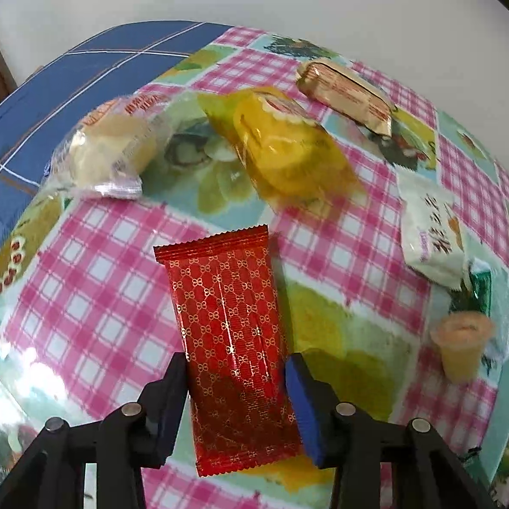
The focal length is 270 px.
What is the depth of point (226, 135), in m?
0.151
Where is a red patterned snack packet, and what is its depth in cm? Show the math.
Location: (220, 277)
Opposite edges: (188, 360), (283, 341)
Apparent size = √((283 − 188)² + (360 − 341)²) = 97 px
True size ≈ 4.5 cm
Depth = focal length × true size / apparent size = 270 × 4.5 / 97 = 12.5 cm
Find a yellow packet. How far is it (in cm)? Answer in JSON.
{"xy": [292, 162], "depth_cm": 12.1}
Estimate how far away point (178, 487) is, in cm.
10.8
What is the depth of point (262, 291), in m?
0.126
